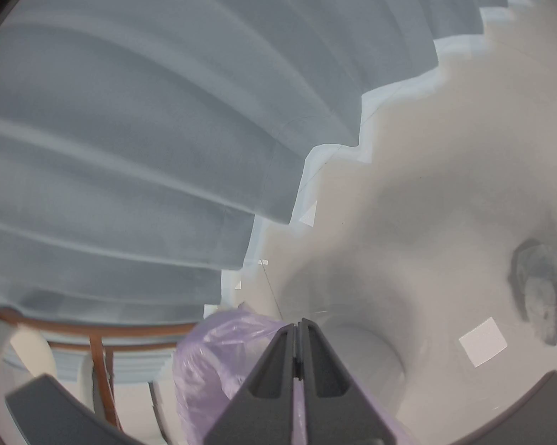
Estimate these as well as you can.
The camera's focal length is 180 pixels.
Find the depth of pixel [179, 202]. 36.8 centimeters
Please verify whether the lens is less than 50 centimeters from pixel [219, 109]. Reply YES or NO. YES
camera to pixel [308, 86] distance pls 21.0 centimeters
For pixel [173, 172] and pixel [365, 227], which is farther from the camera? Pixel [365, 227]
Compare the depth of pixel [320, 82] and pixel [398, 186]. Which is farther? Pixel [398, 186]
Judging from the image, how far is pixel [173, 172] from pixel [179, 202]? 15.3 centimeters
